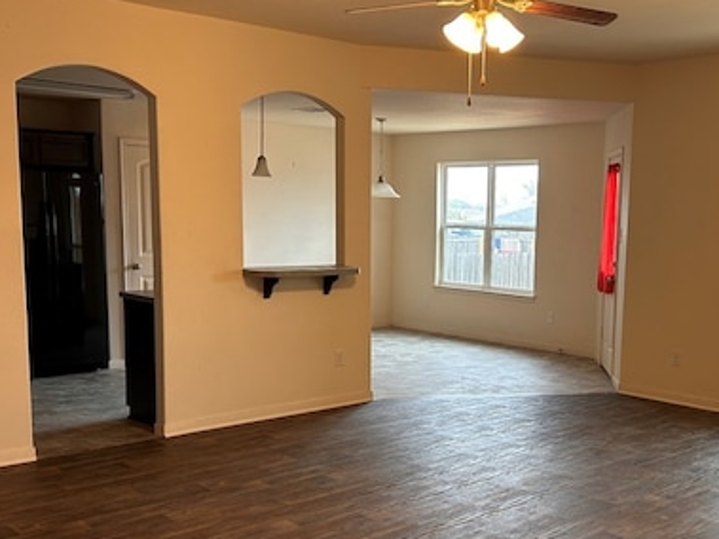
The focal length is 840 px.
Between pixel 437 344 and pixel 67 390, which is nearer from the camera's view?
pixel 67 390

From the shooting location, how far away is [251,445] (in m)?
5.07

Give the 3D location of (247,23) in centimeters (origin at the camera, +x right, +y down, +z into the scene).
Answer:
(-68, -152, 545)

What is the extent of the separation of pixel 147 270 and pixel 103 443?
2.97 meters

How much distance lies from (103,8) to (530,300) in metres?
5.46

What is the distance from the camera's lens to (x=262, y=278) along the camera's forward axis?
18.4 feet

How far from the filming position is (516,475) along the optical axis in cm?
441

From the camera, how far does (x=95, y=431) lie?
17.8 feet

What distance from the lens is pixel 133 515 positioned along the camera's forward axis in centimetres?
391

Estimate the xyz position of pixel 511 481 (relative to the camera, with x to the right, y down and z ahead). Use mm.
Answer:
(799, 1116, 4308)

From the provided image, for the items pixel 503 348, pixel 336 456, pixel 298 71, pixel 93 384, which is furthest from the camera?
pixel 503 348

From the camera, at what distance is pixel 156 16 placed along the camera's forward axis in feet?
16.8

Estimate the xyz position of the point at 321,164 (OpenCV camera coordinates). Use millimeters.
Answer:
(-408, -1173, 9615)

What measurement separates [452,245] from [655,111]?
3936 millimetres

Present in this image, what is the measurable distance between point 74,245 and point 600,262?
463cm

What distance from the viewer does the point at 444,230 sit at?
996cm

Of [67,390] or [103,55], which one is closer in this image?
[103,55]

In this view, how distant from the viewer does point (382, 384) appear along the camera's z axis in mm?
6864

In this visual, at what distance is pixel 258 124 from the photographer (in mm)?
8996

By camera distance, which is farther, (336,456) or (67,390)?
(67,390)

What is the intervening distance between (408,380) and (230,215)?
2.33m

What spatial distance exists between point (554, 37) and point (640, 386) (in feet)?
9.18

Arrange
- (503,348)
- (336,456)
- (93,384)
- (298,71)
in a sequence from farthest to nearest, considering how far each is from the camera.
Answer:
1. (503,348)
2. (93,384)
3. (298,71)
4. (336,456)
